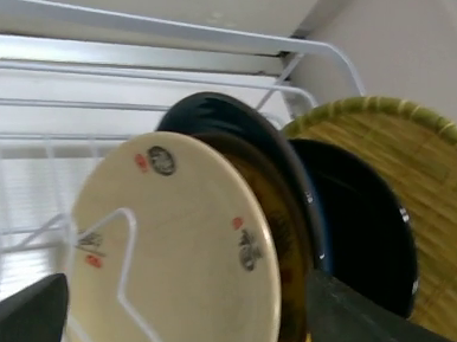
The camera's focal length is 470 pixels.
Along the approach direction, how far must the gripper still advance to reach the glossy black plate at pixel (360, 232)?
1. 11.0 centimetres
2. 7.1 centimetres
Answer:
2
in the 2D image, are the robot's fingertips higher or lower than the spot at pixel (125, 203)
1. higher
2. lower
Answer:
2
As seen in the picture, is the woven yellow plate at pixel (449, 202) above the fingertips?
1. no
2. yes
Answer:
2
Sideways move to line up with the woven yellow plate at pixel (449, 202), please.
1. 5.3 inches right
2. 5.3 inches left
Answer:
1
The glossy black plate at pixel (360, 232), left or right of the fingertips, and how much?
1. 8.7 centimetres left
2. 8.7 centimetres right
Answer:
2
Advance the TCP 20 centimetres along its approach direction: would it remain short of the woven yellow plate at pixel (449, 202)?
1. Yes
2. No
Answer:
2
